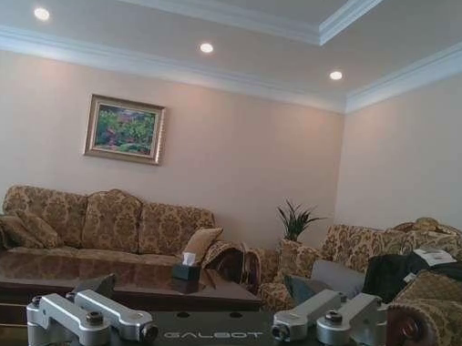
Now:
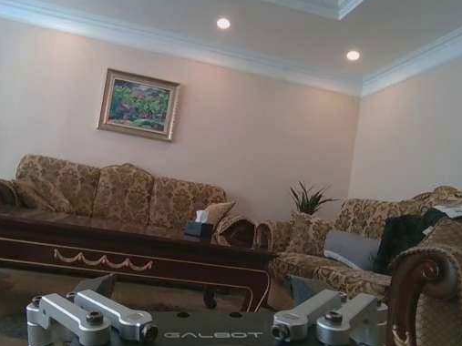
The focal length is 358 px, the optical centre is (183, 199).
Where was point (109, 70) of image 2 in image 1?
[94, 96]
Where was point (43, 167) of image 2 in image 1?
[30, 199]
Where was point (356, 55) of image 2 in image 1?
[339, 75]
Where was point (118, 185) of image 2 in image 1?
[106, 212]
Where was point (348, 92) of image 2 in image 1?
[333, 109]
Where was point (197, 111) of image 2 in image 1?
[183, 134]
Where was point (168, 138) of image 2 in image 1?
[155, 162]
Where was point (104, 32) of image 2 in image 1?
[87, 57]
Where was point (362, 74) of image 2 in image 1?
[345, 90]
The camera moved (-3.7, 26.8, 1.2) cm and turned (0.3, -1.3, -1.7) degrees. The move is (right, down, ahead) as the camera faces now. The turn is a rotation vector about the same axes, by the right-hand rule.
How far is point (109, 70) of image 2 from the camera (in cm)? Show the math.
In image 1: (94, 96)
Lens distortion: small
Without the rotation = (94, 96) rotated by (-0.3, 1.3, 1.7) degrees = (106, 96)
Shift in y = 96 - 70 = 26 px
Pixels from centre = 96 - 199 = -103 px
Depth = (focal length * move down - pixels from centre * move ahead) / shift = (358 * 26.8 - (-103) * 1.2) / 26 = (9594.4 - (-123.6)) / 26 = 9718 / 26 = 373.8 cm
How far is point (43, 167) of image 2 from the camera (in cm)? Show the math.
In image 1: (30, 199)
Lens distortion: small
Without the rotation = (30, 199) rotated by (-0.3, 1.3, 1.7) degrees = (40, 196)
Shift in y = 196 - 167 = 29 px
Pixels from centre = 196 - 199 = -3 px
Depth = (focal length * move down - pixels from centre * move ahead) / shift = (358 * 26.8 - (-3) * 1.2) / 29 = (9594.4 - (-3.6)) / 29 = 9598 / 29 = 331.0 cm
